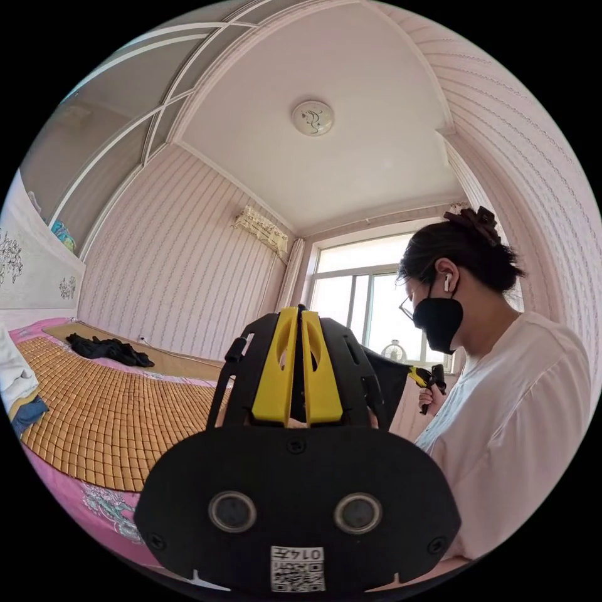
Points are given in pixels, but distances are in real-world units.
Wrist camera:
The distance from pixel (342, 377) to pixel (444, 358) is 2.5 metres.
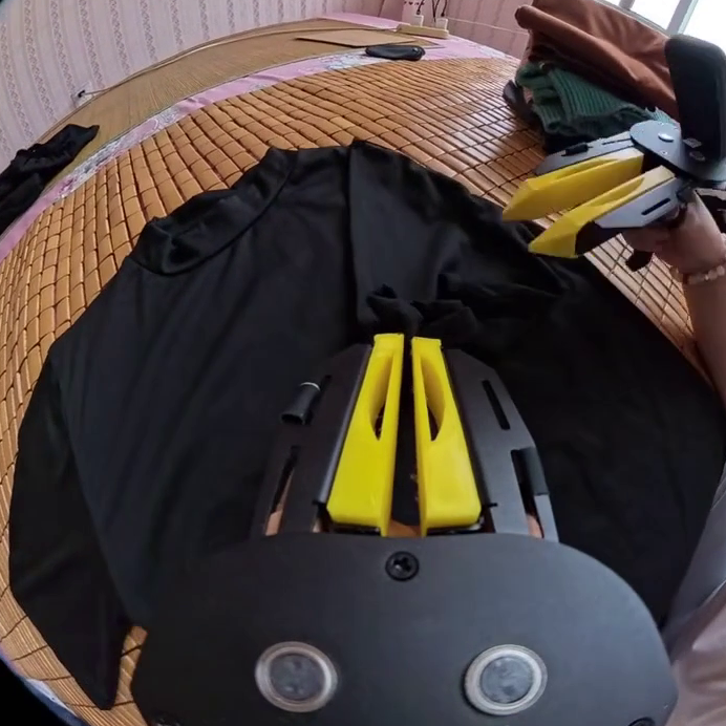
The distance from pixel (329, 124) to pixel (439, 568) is 0.5 metres.
